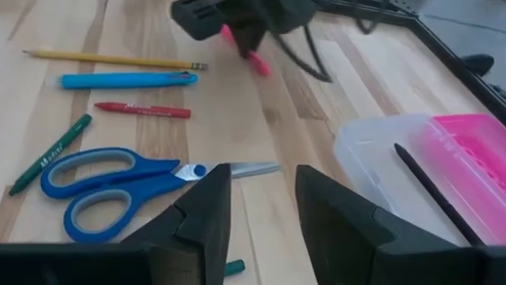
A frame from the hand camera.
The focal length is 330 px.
> If the green crayon at (52,154) were stacked directly on top of the red crayon at (142,110), which way would the green crayon at (52,154) have to shift sideways in the image: right or left?
right
> Pick the item nearer the photo's right edge: the green crayon at (52,154) or the blue pen at (128,81)?
the blue pen
> If the gripper moves left in the camera's view, relative to the yellow pencil at (112,60) is it heading toward it or away from it?
toward it
